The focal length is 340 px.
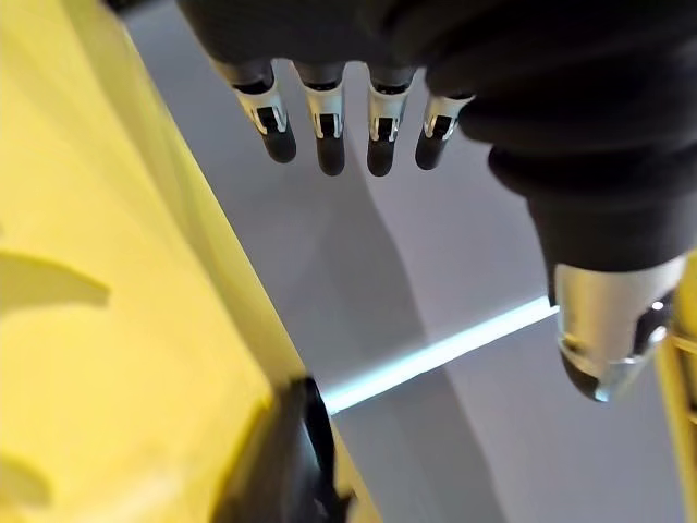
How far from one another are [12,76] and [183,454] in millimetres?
222

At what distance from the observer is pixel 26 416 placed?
113 mm

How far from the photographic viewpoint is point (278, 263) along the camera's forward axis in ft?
2.525

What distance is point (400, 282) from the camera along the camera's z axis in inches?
30.87

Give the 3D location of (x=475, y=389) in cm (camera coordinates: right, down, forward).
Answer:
(28.8, 26.2, 82.0)

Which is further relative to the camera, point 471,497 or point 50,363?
point 471,497

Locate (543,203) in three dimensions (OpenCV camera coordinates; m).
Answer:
(0.046, -0.019, 0.084)

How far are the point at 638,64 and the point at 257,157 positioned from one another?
0.771 m

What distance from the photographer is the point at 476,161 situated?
74.0cm

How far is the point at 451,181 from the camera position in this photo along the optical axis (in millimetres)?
747

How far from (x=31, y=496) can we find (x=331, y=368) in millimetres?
719

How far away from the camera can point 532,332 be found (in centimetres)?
80.7

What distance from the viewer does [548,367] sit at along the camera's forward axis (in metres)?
0.820

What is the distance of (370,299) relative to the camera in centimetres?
78.8

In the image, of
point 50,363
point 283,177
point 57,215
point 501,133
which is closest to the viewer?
point 501,133

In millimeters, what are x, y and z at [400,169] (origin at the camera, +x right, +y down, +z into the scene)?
(97, -245, 742)

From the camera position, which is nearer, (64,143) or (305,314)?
(64,143)

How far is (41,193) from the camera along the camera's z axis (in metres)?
0.162

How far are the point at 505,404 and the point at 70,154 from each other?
0.904 meters

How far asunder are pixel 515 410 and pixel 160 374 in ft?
2.797

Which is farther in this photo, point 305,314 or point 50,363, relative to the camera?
point 305,314

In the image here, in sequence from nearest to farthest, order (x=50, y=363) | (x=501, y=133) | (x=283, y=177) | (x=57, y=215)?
(x=501, y=133) → (x=50, y=363) → (x=57, y=215) → (x=283, y=177)

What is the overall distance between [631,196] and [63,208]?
23.0 cm
